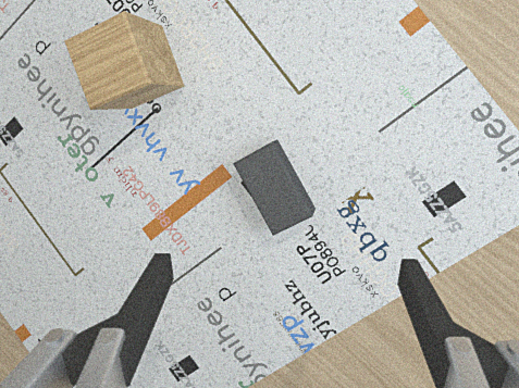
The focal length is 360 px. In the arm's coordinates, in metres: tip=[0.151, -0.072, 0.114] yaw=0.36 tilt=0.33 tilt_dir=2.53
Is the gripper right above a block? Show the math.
Block: at (275, 187)
Where the gripper would land: (315, 201)
Offset right in the picture ≈ -0.021 m
Offset up in the picture ≈ 0.012 m
Picture right, in the arm's axes = (cos(yaw), sin(yaw)) = (cos(0.36), sin(0.36)) = (0.936, 0.352)
Picture up, in the arm's axes = (-sin(yaw), cos(yaw)) = (-0.352, 0.936)
Move = offset right × picture right + offset up × picture up = -0.021 × (0.936, 0.352) + 0.012 × (-0.352, 0.936) = (-0.024, 0.004) m
Target = tip + move = (0.151, -0.072) + (-0.024, 0.004) = (0.127, -0.068) m
Length of the move = √((-0.024)² + 0.004²) = 0.024 m
Lined up (within 0.02 m)? 0.024 ≥ 0.02, so no
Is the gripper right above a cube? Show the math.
Cube: at (123, 62)
Where the gripper would land: (315, 201)
Offset right in the picture ≈ -0.104 m
Offset up in the picture ≈ 0.083 m
Picture right, in the arm's axes = (cos(yaw), sin(yaw)) = (cos(0.36), sin(0.36)) = (0.936, 0.352)
Picture up, in the arm's axes = (-sin(yaw), cos(yaw)) = (-0.352, 0.936)
Move = offset right × picture right + offset up × picture up = -0.104 × (0.936, 0.352) + 0.083 × (-0.352, 0.936) = (-0.127, 0.041) m
Target = tip + move = (0.151, -0.072) + (-0.127, 0.041) = (0.024, -0.031) m
Length of the move = √((-0.127)² + 0.041²) = 0.133 m
Lined up (within 0.02 m)? 0.133 ≥ 0.02, so no
